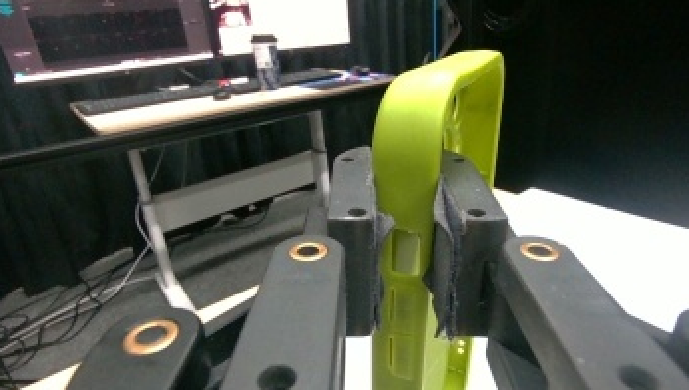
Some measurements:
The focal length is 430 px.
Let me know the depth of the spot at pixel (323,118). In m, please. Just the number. 2.45
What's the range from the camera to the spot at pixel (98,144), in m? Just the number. 0.98
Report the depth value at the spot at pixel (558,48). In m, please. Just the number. 1.26
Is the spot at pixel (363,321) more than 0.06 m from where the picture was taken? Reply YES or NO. YES.
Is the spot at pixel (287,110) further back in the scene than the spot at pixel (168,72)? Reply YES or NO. NO.
